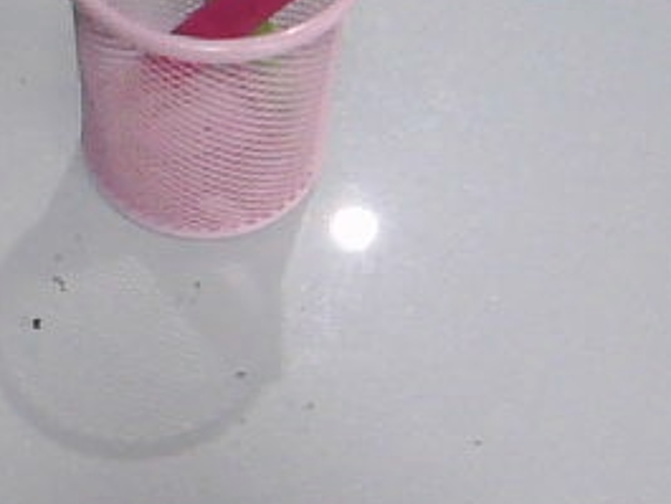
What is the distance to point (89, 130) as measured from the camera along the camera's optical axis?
0.385m

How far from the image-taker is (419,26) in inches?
18.13

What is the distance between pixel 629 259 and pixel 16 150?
20.5 centimetres

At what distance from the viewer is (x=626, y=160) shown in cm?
44.0

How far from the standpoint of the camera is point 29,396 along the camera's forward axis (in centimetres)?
36.6

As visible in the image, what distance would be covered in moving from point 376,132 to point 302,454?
0.400 ft

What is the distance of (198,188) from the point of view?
0.376m

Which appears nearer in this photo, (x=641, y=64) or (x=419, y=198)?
(x=419, y=198)

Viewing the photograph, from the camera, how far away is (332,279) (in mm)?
400

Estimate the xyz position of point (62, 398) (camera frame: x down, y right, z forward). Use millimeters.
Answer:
(44, -82, 367)

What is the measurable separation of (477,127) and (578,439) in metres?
0.117

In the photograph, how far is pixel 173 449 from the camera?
0.364 m

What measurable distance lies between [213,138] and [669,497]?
0.171m

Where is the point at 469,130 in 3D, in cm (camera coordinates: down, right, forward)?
(-4.2, 4.6, 43.9)

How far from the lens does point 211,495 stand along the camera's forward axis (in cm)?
35.8

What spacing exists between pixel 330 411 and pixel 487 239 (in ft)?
0.273

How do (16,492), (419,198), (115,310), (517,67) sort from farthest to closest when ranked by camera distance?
(517,67) > (419,198) > (115,310) > (16,492)

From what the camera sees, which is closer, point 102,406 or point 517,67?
point 102,406

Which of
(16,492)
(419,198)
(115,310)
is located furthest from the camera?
(419,198)

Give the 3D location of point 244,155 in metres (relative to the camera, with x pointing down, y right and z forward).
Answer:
(-0.028, -0.027, 0.365)

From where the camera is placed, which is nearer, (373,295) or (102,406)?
(102,406)

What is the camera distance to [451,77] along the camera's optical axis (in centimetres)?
45.0

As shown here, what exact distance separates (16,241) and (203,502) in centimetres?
10.5
